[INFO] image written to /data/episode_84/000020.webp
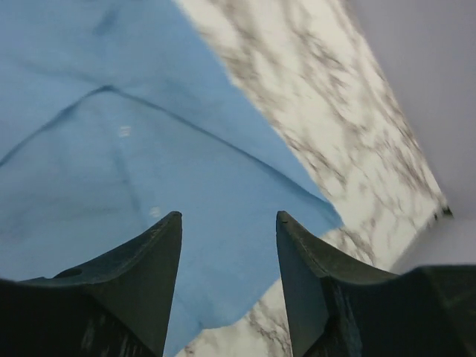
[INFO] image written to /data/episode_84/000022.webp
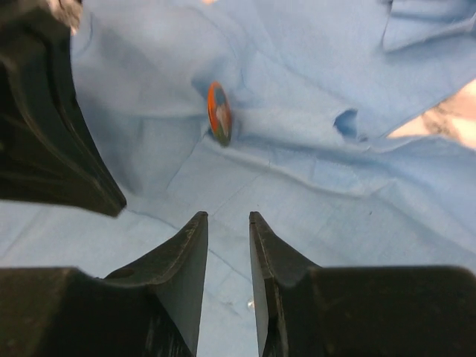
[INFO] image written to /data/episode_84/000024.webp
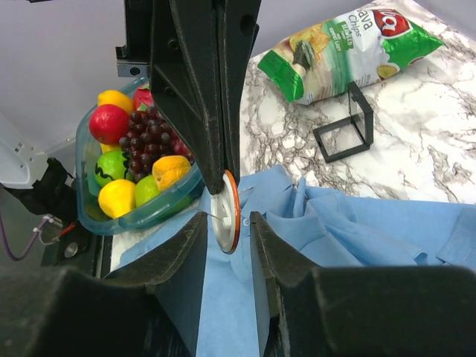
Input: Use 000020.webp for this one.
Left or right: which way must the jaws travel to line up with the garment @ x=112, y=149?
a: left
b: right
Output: a: left
